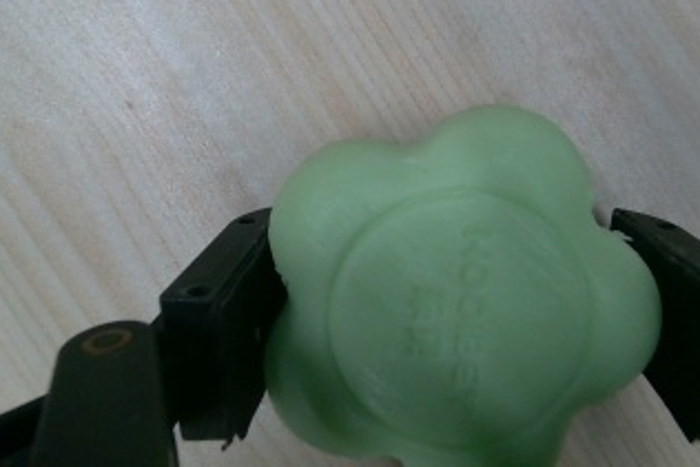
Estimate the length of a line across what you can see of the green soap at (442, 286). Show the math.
True size ≈ 5.3 cm
Edge pixels: (289, 286), (654, 286)
Size in the image = 654 − 289 = 365 px
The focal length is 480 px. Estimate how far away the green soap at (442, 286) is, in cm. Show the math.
Distance from the camera = focal length × true size / size in the image = 480 × 5.3 / 365 = 7.0 cm
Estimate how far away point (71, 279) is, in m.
0.104
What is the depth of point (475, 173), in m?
0.067
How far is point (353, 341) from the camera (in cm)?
6.6
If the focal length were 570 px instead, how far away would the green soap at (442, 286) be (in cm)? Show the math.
Distance from the camera = focal length × true size / size in the image = 570 × 5.3 / 365 = 8.3 cm
